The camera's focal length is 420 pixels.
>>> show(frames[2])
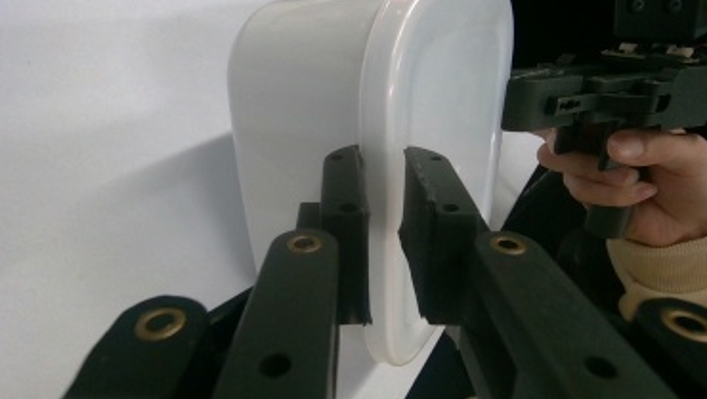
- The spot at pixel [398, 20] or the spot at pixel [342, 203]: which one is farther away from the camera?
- The more distant is the spot at pixel [398, 20].
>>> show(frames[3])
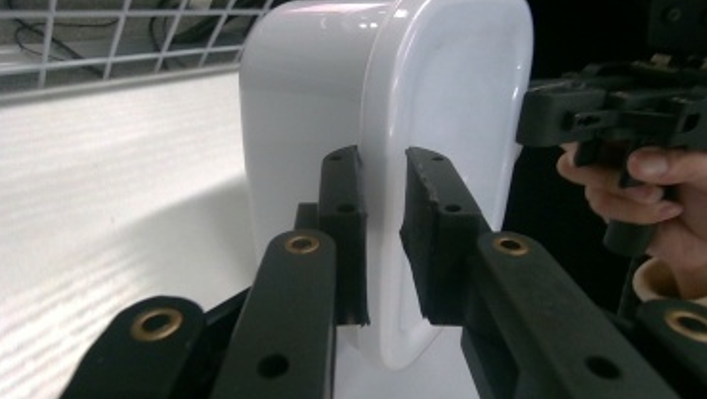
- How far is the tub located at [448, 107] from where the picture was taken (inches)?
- I'd say 7 inches.
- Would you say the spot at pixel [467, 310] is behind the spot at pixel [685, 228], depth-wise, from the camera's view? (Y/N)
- N
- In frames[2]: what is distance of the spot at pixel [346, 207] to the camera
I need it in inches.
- I'd estimate 3 inches.
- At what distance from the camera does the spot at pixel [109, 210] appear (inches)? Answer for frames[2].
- The camera is 6 inches from the spot at pixel [109, 210].
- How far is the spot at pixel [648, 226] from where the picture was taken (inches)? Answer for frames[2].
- 11 inches.
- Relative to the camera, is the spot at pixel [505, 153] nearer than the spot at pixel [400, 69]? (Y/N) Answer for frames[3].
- N
